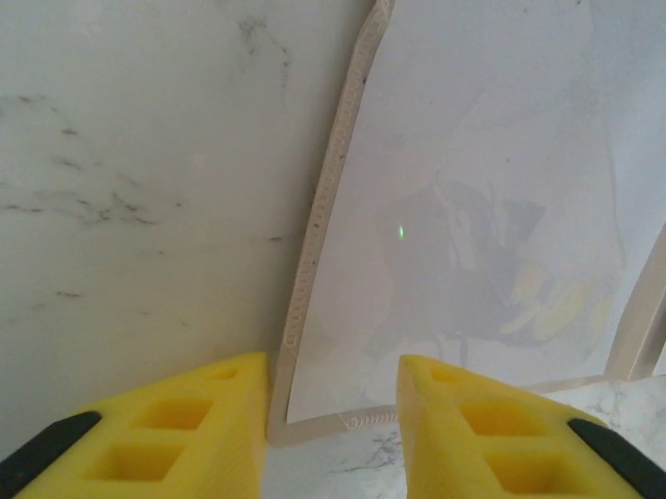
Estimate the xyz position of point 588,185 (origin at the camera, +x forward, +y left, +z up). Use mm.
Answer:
(156, -99, 24)

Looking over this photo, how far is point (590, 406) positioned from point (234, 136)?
0.856 feet

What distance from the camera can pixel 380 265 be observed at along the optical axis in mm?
106

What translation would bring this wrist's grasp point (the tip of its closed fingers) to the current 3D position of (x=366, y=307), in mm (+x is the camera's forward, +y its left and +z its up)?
(12, -8, 14)

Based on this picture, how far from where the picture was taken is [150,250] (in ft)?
0.240

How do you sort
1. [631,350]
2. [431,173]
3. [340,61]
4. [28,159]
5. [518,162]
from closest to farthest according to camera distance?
[28,159] → [340,61] → [431,173] → [518,162] → [631,350]

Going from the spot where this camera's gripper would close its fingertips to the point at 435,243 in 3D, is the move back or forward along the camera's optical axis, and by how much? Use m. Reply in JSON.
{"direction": "forward", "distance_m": 0.021}

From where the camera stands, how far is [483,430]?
72 mm

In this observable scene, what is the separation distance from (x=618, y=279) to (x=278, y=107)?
20.2cm

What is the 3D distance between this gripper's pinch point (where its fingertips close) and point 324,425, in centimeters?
2.6

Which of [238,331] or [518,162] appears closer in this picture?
[238,331]

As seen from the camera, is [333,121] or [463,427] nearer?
[463,427]

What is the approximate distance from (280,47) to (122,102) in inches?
1.18

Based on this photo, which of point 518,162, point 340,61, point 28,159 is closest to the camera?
point 28,159

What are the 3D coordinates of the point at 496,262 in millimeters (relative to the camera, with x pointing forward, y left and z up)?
(136, -55, -5)

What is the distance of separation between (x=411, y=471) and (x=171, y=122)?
0.081 m

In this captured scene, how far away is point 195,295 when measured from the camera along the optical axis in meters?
0.080

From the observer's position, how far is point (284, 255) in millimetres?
89

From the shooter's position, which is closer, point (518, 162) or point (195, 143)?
point (195, 143)

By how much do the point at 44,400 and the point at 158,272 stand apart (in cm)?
2.9

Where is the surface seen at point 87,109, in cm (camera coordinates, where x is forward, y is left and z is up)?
(6.2, 3.7, 2.1)

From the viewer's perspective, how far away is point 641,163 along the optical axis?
0.583 feet

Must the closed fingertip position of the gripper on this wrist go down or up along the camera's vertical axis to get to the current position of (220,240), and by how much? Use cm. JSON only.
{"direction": "up", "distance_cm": 3.1}

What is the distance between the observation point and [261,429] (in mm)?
87

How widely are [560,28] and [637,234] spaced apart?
0.422ft

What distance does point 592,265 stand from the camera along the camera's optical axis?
18.0 centimetres

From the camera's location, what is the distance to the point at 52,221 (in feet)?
0.208
